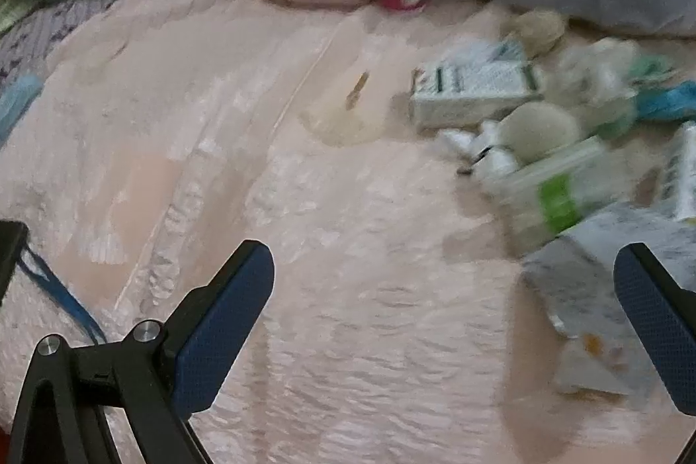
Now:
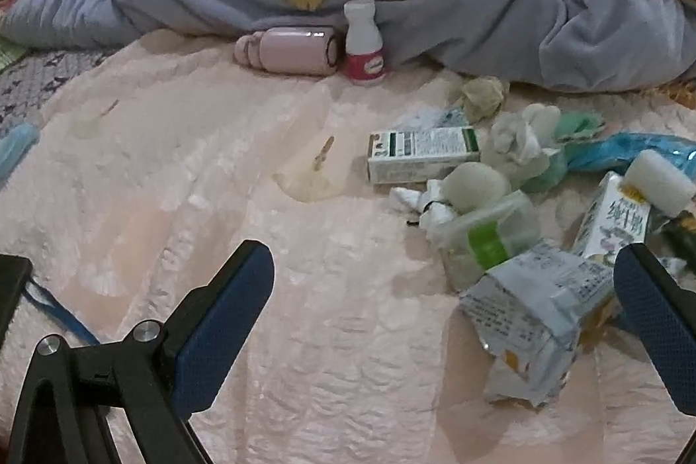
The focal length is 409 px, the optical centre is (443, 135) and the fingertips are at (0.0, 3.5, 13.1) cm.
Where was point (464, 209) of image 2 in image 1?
[529, 157]
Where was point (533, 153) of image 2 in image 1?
[610, 95]
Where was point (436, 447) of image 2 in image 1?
[498, 451]
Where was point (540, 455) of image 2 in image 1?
[617, 457]
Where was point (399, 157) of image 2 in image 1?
[448, 94]
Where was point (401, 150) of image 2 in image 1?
[450, 87]
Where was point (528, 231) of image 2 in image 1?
[601, 186]
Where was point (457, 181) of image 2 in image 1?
[519, 124]
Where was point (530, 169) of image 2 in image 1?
[604, 113]
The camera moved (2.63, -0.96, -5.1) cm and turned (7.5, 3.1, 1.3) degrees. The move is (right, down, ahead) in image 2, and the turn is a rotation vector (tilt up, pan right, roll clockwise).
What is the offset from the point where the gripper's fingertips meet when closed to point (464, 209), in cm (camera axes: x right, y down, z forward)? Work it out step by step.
In image 1: (529, 157)
Lens distortion: small
Corrected for the turn = (529, 157) rotated by (-7.5, -3.1, -1.3) degrees = (508, 209)
Disparity in x = 508 − 464 = 44 px
Pixels from centre = 508 − 443 = 65 px
Depth = (focal length × move right − pixels from centre × move ahead) / disparity = (409 × 2.63 − 65 × (-5.1)) / 44 = (1075.67 − (-331.5)) / 44 = 1407.17 / 44 = 32.0 cm
Right of the camera = (x − centre x) × depth / focal length = (464 − 443) × 32.0 / 409 = 1.6 cm
Down from the camera = (y − centre y) × depth / focal length = (209 − 135) × 32.0 / 409 = 5.8 cm
Offset = (right, down, depth) − fingertips = (1.6, 5.8, 32.0) − (0.0, 3.5, 13.1) = (1.6, 2.3, 18.9) cm
Would closing now pinch that exact spot? no
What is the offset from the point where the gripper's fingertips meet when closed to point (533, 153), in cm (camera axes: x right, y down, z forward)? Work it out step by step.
In image 1: (610, 95)
Lens distortion: too large to triangulate
Depth by eye ≈ 31.1 cm
Right of the camera = (x − centre x) × depth / focal length = (533 − 443) × 31.1 / 409 = 6.8 cm
Down from the camera = (y − centre y) × depth / focal length = (153 − 135) × 31.1 / 409 = 1.4 cm
Offset = (right, down, depth) − fingertips = (6.8, 1.4, 31.1) − (0.0, 3.5, 13.1) = (6.8, -2.1, 18.0) cm
Would closing now pinch that exact spot? no
